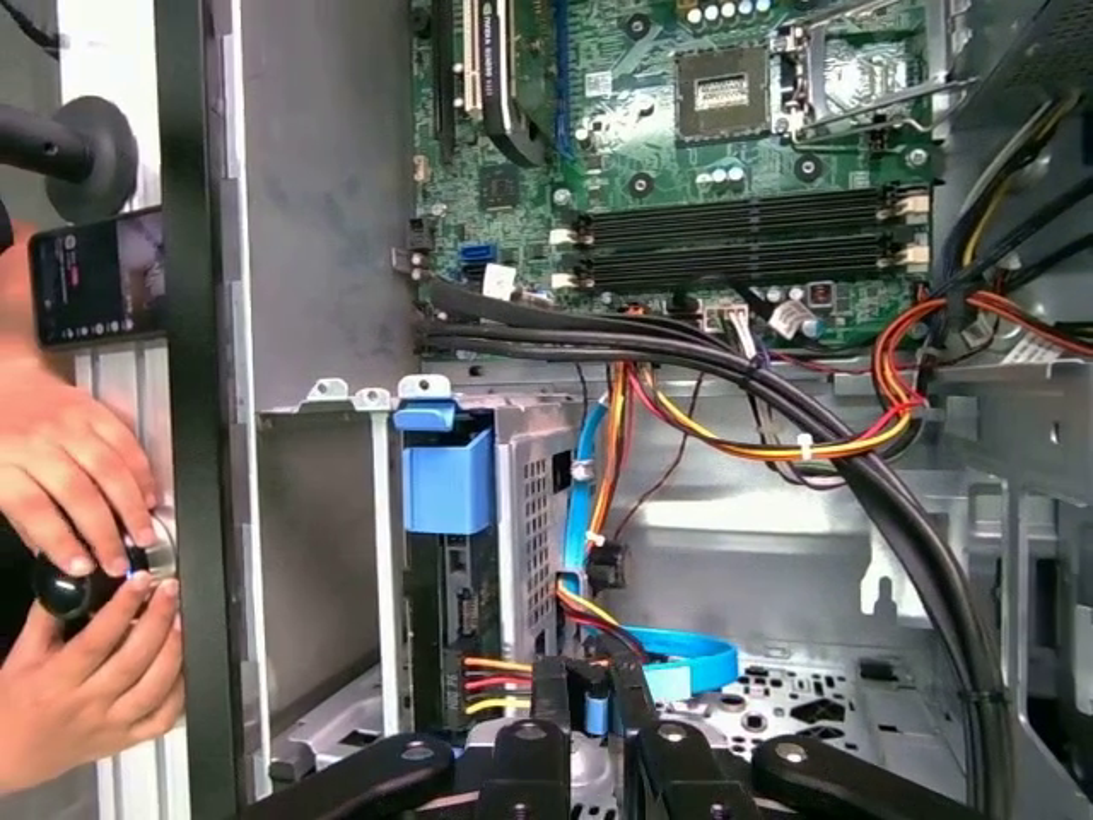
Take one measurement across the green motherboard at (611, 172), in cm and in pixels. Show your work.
Actual size ≈ 24.3 cm
Opposite edges: (415, 172), (933, 172)
Apparent size = 933 − 415 = 518 px
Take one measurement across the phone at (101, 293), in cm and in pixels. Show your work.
Actual size ≈ 7.5 cm
Opposite edges: (94, 224), (106, 340)
Apparent size = √((106 − 94)² + (340 − 224)²) = 117 px
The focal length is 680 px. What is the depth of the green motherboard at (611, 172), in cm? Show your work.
Depth = focal length × actual size ÷ apparent size = 680 × 24.3 ÷ 518 = 31.9 cm
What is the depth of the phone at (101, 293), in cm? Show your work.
Depth = focal length × actual size ÷ apparent size = 680 × 7.5 ÷ 117 = 43.6 cm
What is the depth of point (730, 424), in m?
0.333
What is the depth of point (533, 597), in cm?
23.3
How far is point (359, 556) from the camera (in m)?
0.307
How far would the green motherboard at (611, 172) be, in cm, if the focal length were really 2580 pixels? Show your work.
Depth = focal length × actual size ÷ apparent size = 2580 × 24.3 ÷ 518 = 121.0 cm
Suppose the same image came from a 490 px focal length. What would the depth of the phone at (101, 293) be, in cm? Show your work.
Depth = focal length × actual size ÷ apparent size = 490 × 7.5 ÷ 117 = 31.4 cm
